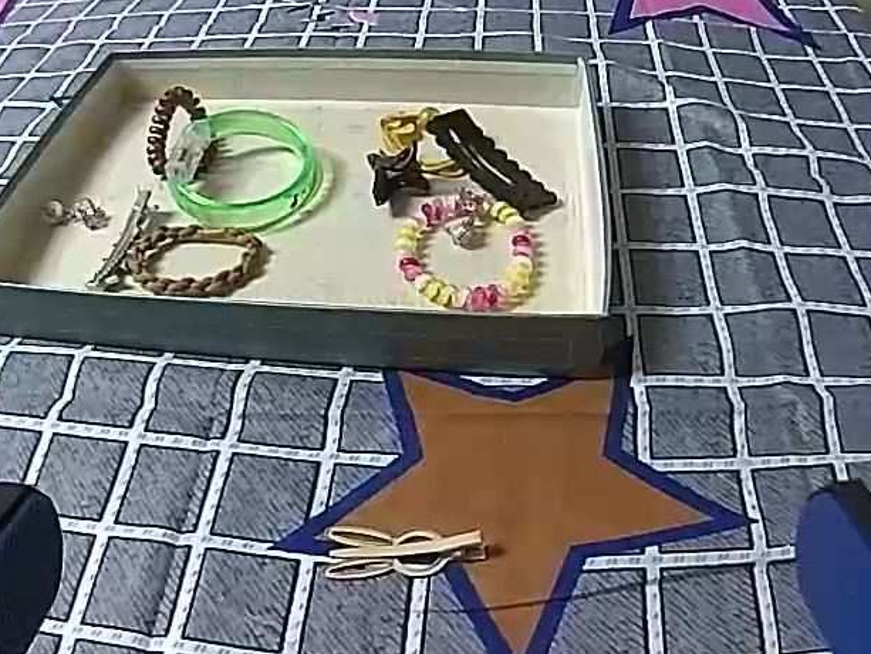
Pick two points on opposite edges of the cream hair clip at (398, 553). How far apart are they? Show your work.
Actual size ≈ 5.7 cm
Opposite edges: (326, 553), (490, 553)
Size in pixels = 490 - 326 = 164 px
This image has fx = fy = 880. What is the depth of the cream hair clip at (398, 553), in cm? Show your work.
Depth = focal length · actual size / size in pixels = 880 · 5.7 / 164 = 30.6 cm
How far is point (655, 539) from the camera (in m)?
0.286
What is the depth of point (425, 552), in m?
0.285
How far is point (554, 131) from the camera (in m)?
0.481
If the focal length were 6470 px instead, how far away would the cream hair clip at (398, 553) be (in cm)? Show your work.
Depth = focal length · actual size / size in pixels = 6470 · 5.7 / 164 = 224.9 cm
